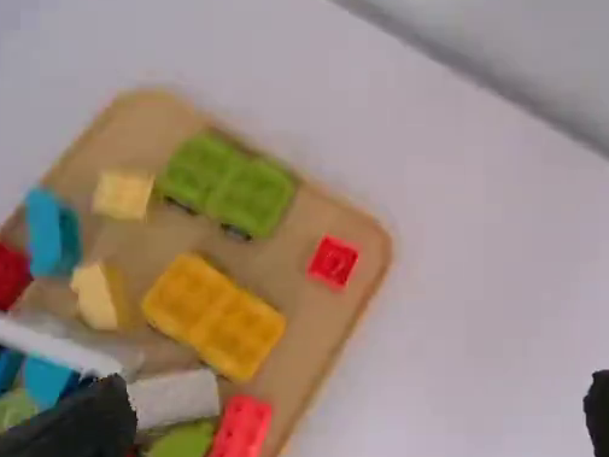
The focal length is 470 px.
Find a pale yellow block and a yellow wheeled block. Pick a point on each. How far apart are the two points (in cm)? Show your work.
Pale yellow block: pixel (123, 194), depth ≈ 37.0 cm
Yellow wheeled block: pixel (214, 317), depth ≈ 34.2 cm
Gap across the image ≈ 12.2 cm
Depth gap = 37.0 − 34.2 = 2.8 cm
Straight-line distance = √(gap across the image² + depth gap²) = √(12.2² + 2.8²) = 12.5 cm
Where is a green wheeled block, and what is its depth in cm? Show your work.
Location: (228, 185)
Edges: (172, 156), (284, 213)
Apparent span = √((284 − 172)² + (213 − 156)²) = 126 px
Actual span ≈ 10.3 cm
Distance from the camera = focal length × actual span / apparent span = 470 × 10.3 / 126 = 38.4 cm
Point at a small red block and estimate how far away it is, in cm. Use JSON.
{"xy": [333, 261], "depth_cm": 37.0}
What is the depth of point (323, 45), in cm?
45.4
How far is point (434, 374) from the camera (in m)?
0.372
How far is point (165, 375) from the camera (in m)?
0.344
